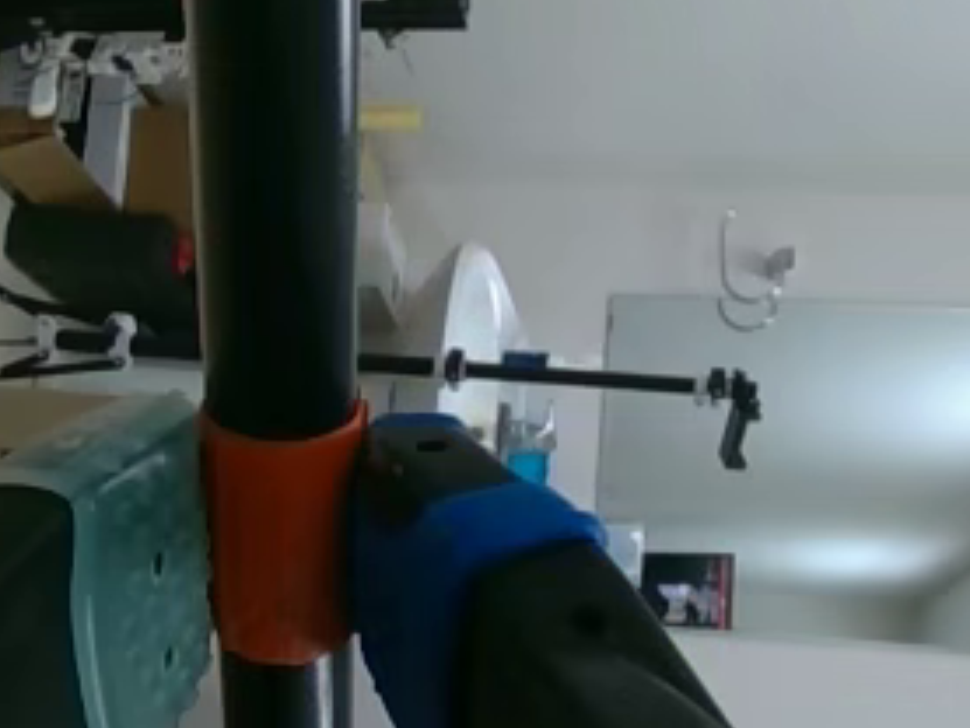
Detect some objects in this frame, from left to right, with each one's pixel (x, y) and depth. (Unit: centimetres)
- cardboard box: [159, 180]; 235.2 cm
- red object: [274, 509]; 11.9 cm

